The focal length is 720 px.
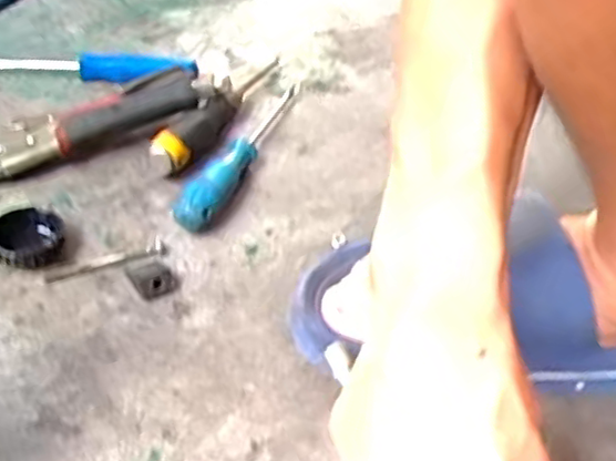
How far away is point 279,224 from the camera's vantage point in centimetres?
51.6

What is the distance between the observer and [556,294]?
0.404 meters

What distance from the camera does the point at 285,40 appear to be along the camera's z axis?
2.344 ft

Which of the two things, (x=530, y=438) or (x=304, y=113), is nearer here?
(x=530, y=438)

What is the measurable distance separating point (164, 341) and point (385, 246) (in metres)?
0.189

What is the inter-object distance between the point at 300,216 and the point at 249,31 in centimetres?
27.7

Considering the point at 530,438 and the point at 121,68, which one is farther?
the point at 121,68

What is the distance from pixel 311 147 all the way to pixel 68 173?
19.3cm

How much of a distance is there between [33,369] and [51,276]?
0.221 ft

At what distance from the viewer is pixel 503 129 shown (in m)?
0.278

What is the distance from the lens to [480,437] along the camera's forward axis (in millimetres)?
273

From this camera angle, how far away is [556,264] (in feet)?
1.308

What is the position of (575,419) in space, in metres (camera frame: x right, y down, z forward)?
(0.153, 0.108, 0.421)

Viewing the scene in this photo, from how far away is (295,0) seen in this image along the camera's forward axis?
0.796 metres

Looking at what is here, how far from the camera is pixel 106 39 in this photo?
68.9 cm

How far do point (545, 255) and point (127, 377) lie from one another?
0.791 ft

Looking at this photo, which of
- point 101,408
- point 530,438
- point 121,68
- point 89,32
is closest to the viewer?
point 530,438

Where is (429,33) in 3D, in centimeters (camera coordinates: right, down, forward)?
(5.0, -8.1, 29.6)

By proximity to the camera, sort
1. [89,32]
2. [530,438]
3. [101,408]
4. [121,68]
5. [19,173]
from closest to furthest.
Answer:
1. [530,438]
2. [101,408]
3. [19,173]
4. [121,68]
5. [89,32]

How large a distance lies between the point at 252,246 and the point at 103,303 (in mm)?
107

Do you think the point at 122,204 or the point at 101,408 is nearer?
the point at 101,408

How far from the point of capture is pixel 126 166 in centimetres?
53.3

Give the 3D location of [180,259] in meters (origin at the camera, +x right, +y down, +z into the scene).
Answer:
(-0.085, 0.019, 0.477)
